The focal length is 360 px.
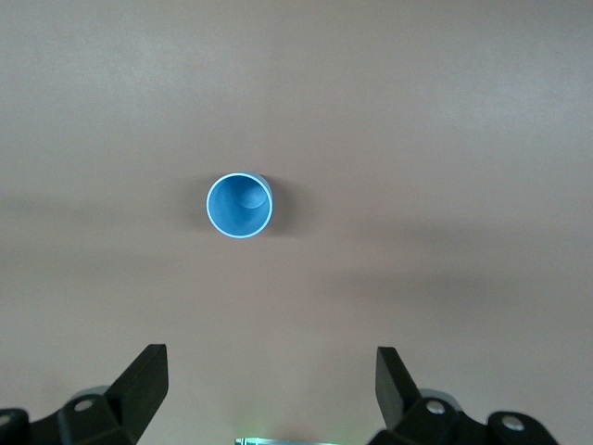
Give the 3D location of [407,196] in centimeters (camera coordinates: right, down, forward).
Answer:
(15.9, -4.1, 52.5)

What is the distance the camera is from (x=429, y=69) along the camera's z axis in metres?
0.481

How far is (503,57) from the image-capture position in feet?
1.566

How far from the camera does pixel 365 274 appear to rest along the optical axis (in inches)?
21.91

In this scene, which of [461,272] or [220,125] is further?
[461,272]

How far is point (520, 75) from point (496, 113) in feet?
0.184

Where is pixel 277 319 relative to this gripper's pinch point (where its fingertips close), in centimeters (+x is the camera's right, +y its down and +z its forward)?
(-2.3, 9.4, 41.3)

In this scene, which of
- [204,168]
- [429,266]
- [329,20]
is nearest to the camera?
[329,20]

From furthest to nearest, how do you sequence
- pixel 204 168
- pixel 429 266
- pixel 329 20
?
1. pixel 429 266
2. pixel 204 168
3. pixel 329 20

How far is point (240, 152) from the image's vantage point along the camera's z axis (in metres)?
0.510

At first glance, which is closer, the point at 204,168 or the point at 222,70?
the point at 222,70

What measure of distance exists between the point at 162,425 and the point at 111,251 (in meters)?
0.327

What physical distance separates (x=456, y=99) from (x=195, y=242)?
1.403 feet

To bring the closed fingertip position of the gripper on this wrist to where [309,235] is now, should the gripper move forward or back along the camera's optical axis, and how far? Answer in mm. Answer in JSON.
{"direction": "forward", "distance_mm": 377}

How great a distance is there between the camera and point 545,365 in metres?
0.595

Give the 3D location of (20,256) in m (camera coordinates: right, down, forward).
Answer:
(-0.429, 0.050, 0.548)

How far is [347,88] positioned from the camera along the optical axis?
48.8 cm

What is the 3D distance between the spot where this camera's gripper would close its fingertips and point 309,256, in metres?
0.386

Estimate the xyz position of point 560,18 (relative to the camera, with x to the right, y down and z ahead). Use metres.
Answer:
(0.341, -0.269, 0.465)

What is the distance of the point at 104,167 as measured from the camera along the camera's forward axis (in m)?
0.515

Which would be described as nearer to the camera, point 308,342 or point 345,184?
point 345,184

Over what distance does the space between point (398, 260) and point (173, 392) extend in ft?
1.447

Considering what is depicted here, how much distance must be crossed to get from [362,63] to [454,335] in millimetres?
443

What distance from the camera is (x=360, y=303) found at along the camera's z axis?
569mm

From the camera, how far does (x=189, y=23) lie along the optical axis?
18.39 inches

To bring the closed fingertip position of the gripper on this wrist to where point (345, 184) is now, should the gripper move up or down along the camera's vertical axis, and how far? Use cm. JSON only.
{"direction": "up", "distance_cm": 11.6}

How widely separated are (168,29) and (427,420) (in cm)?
52.6
